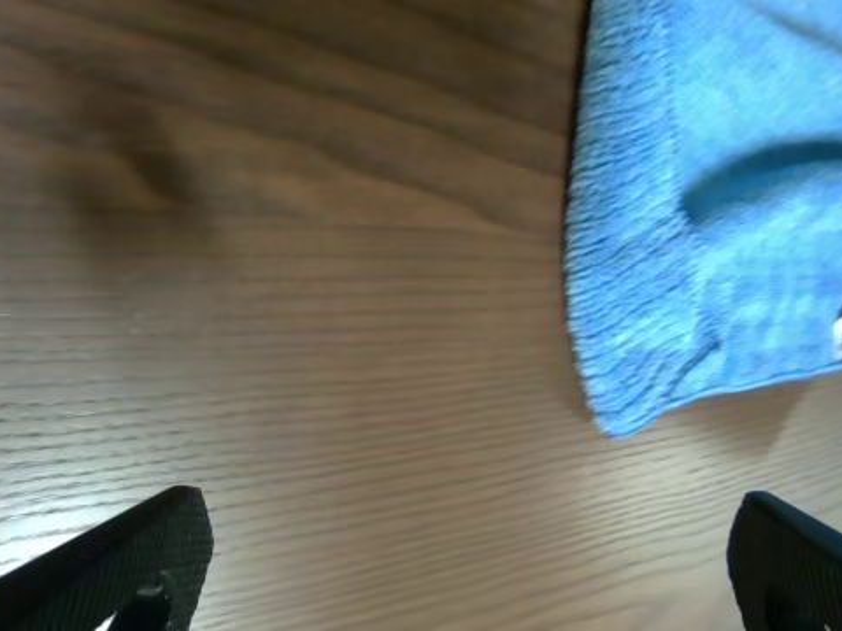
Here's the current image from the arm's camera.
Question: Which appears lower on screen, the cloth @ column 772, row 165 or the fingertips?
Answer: The fingertips are lower in the camera image.

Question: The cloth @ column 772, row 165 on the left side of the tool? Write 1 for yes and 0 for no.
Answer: 0

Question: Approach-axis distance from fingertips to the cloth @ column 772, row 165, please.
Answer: Still 16.6 cm.

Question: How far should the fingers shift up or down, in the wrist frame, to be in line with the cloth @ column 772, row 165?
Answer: That's 2.6 cm up, gripper frame.

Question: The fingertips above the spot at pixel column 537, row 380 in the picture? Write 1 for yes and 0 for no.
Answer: 0.

